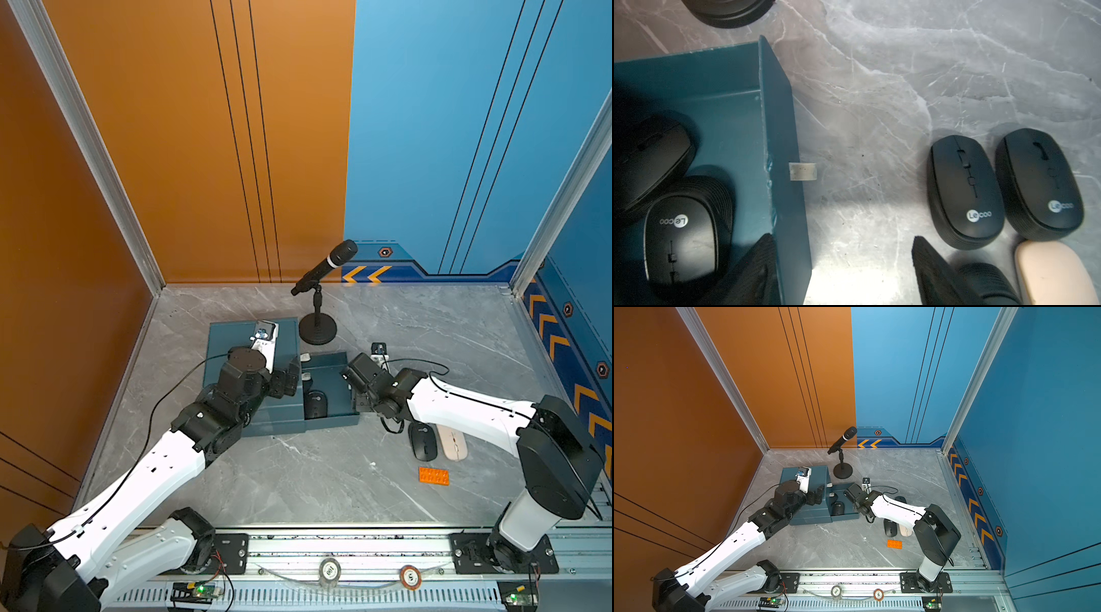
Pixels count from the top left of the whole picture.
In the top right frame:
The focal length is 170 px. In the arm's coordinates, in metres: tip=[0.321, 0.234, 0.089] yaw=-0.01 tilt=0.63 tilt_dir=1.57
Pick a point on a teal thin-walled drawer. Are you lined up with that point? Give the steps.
Teal thin-walled drawer: pixel (777, 159)
Spot straight below the gripper: (853, 216)
Error right in the picture ≈ -0.053 m
Error up in the picture ≈ 0.046 m
Picture right, in the arm's axes = (cos(yaw), sin(yaw)) = (cos(-0.01), sin(-0.01)) = (1.000, -0.010)
Picture up, in the arm's axes = (-sin(yaw), cos(yaw)) = (0.010, 1.000)
Move = error right · picture right + error up · picture up = -0.053 · (1.000, -0.010) + 0.046 · (0.010, 1.000) = (-0.053, 0.047) m
Goal = tip + move = (0.321, 0.234) + (-0.053, 0.047) = (0.268, 0.281) m
Length of the move = √((-0.053)² + 0.047²) = 0.071 m
Lined up (within 0.02 m)? 0.071 ≥ 0.02, so no
